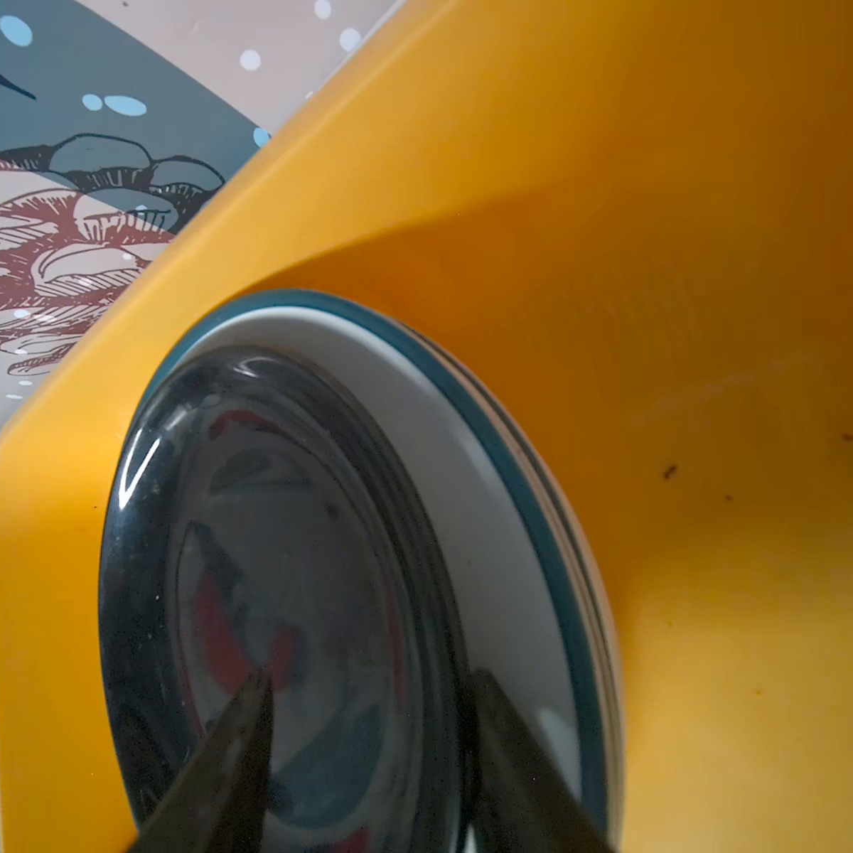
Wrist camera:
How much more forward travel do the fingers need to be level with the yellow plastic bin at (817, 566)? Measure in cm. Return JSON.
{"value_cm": 1.3}
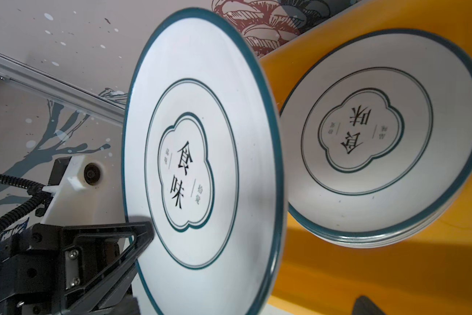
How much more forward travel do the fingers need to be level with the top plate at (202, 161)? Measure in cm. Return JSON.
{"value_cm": 7.2}
